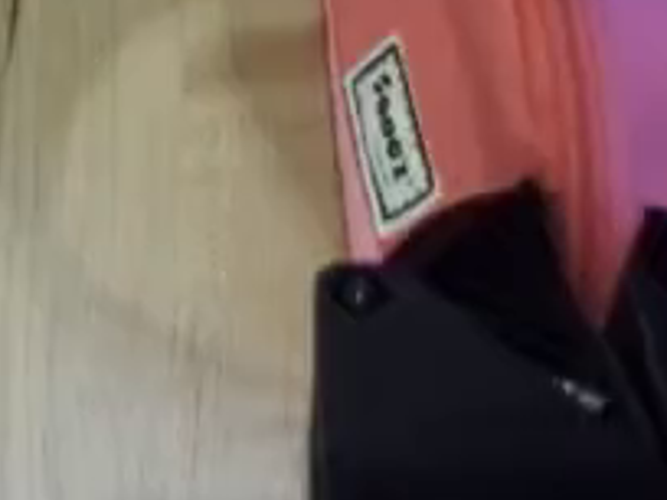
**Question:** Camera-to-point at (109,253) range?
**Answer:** 28.2 cm.

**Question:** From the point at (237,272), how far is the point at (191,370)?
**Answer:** 2.5 cm.

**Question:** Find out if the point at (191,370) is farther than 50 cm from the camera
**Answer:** No.

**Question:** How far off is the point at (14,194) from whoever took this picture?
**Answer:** 28.8 cm.

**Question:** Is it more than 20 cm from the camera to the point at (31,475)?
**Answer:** Yes.

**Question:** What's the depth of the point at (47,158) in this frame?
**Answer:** 29.1 cm.

